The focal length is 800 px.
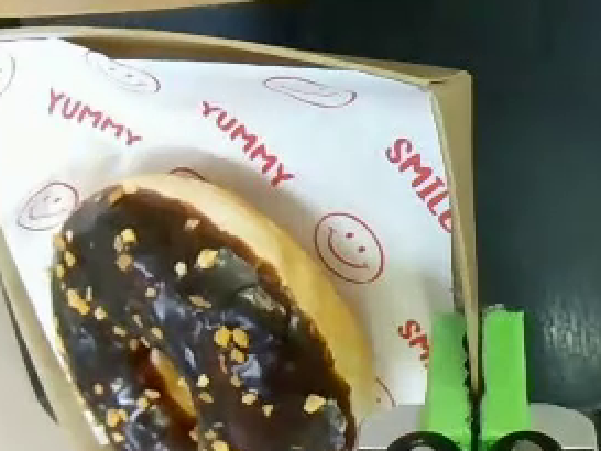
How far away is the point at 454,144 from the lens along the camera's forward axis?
0.141 meters

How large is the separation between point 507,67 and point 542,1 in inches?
1.07

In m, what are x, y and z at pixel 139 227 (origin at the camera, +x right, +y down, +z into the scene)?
(-0.033, 0.001, 0.164)

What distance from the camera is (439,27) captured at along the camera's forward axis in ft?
0.894

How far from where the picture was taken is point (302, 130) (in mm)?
152

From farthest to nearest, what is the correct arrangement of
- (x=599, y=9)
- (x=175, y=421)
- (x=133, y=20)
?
(x=133, y=20)
(x=599, y=9)
(x=175, y=421)

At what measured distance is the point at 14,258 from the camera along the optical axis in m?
0.193

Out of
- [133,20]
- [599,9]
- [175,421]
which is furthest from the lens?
[133,20]

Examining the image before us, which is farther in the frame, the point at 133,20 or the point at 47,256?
the point at 133,20

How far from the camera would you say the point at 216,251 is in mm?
158

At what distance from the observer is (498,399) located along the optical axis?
11.9cm

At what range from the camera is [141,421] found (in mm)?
186

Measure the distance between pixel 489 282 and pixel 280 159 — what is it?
0.180 metres

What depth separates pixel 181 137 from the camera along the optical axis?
0.533 ft

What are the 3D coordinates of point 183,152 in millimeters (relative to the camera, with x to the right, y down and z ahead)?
(-24, -15, 164)

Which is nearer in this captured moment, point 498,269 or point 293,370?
point 293,370

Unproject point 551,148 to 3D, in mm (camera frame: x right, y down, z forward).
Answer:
(92, -28, 283)

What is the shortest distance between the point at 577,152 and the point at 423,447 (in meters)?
0.203

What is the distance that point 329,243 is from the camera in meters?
0.162

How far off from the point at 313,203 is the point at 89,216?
0.050 meters

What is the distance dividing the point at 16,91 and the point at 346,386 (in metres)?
0.095

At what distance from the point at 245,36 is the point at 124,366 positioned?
0.149 m

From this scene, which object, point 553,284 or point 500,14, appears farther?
point 553,284
